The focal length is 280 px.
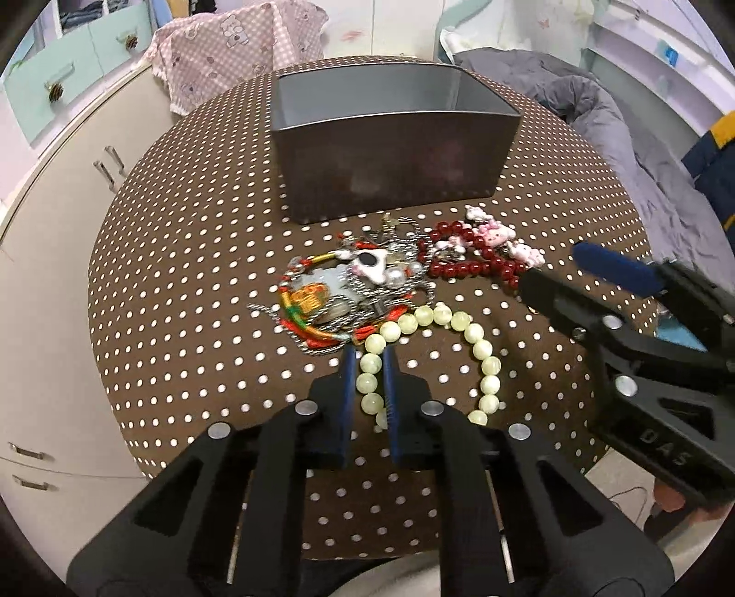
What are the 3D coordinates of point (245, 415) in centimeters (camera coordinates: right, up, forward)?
(-5.7, -6.0, 11.2)

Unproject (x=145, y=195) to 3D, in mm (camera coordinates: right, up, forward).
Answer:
(-205, 82, 191)

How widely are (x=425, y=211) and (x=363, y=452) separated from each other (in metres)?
0.140

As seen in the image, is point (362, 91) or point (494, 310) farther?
point (362, 91)

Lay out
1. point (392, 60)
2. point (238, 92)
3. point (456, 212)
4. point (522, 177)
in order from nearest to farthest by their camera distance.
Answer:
point (456, 212), point (522, 177), point (238, 92), point (392, 60)

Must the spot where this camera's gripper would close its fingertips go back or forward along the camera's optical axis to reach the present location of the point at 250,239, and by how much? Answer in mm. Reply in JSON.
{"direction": "forward", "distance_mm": 31}

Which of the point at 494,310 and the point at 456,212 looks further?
the point at 456,212

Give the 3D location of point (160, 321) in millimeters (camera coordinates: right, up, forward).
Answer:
(-123, -22, 134)

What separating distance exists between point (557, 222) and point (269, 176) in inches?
8.48

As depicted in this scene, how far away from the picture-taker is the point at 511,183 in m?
0.191

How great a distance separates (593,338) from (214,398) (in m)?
0.161

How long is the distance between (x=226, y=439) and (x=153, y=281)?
0.465 feet

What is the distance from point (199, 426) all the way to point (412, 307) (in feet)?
0.400

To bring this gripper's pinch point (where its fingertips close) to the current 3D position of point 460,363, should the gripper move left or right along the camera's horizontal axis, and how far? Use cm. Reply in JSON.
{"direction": "right", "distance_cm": 4.3}

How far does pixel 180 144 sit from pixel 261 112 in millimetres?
97

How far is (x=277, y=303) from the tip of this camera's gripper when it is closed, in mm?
54

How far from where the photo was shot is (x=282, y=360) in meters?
0.126

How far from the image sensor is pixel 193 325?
13.3cm

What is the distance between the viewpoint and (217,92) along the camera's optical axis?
0.736m

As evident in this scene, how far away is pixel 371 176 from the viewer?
0.482 feet

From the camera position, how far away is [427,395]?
8.6 cm

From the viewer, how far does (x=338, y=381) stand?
9.2 centimetres

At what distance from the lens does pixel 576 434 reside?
0.338ft

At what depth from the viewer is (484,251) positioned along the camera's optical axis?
15.1 centimetres

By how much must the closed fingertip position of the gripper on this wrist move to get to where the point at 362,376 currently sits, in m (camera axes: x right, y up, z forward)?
(-0.003, -0.006, -0.010)

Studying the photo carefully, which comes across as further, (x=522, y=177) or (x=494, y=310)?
(x=522, y=177)

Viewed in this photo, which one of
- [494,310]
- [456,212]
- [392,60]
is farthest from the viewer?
[392,60]
